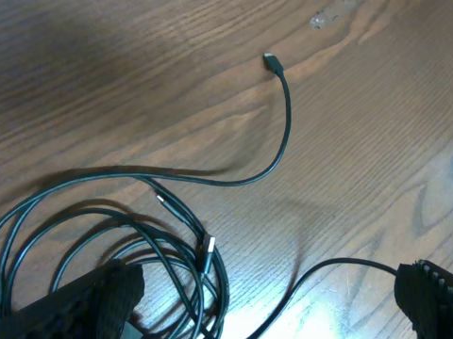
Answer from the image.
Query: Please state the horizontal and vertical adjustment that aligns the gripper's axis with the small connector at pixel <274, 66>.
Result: 0.003 m to the right, 0.031 m up
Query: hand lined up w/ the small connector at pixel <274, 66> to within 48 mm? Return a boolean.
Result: true
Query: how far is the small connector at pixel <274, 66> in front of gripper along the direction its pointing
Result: 0.248 m
